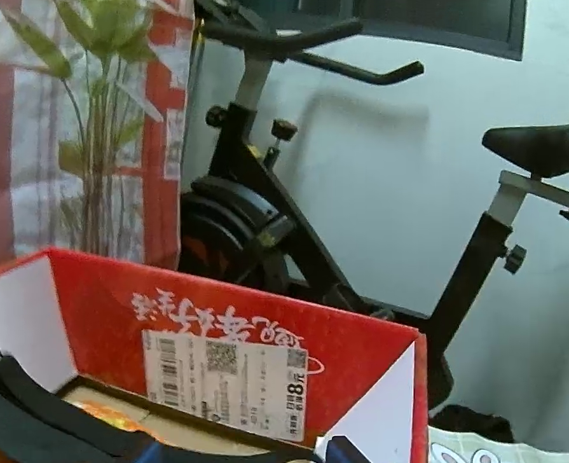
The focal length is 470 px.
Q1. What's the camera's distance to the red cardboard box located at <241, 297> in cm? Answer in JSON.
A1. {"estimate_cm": 32.7}

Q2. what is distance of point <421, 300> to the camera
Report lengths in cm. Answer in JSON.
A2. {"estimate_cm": 117.2}

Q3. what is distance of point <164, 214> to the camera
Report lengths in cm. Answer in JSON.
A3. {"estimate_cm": 98.1}

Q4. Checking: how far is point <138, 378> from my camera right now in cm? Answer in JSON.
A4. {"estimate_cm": 35.9}

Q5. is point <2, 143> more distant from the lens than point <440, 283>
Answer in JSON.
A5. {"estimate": false}

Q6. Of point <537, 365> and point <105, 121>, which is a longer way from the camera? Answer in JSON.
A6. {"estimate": "point <537, 365>"}

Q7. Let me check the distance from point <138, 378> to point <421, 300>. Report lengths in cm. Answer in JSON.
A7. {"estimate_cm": 93.9}

